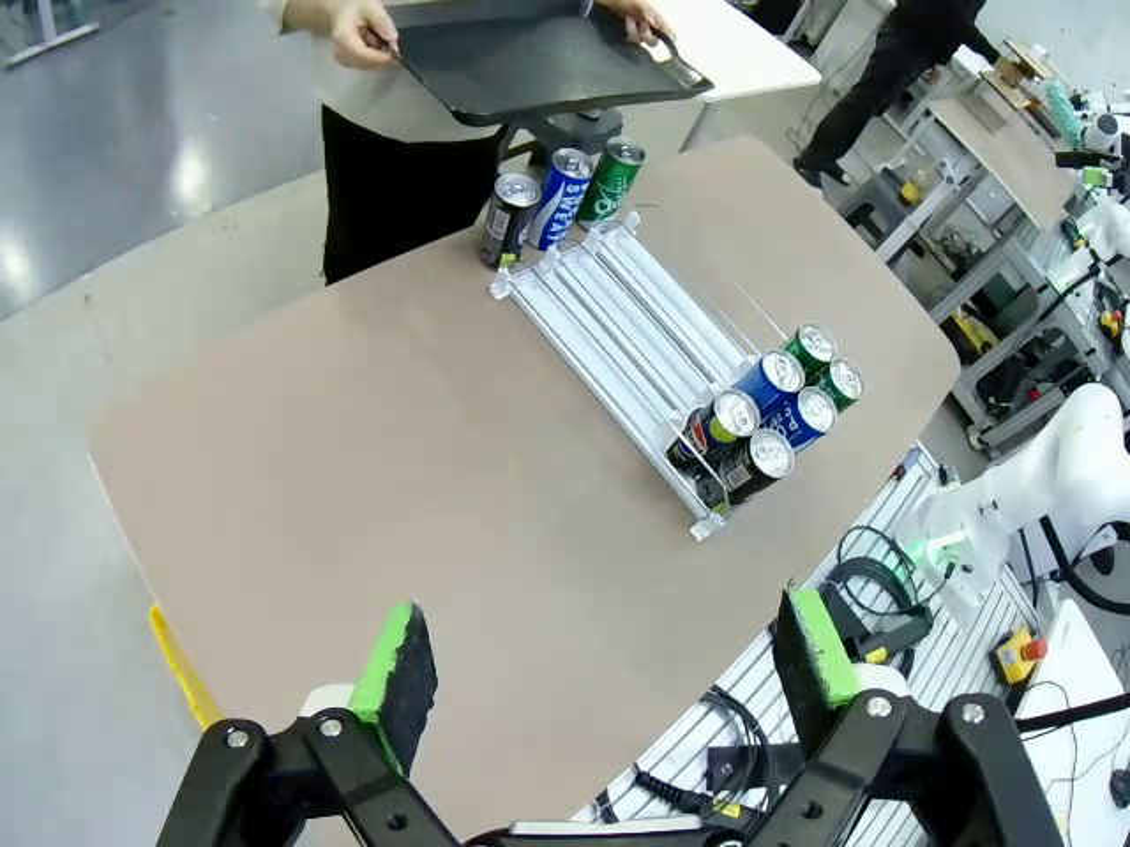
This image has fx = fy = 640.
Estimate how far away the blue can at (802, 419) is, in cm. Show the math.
Physical size ≈ 5.1 cm
Edge pixels: (786, 400), (818, 438)
Size in the image = √((818 - 786)² + (438 - 400)²) = 50 px
Depth = focal length × physical size / size in the image = 640 × 5.1 / 50 = 65.3 cm
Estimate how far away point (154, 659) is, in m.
1.142
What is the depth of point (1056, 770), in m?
0.766
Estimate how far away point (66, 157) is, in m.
1.634
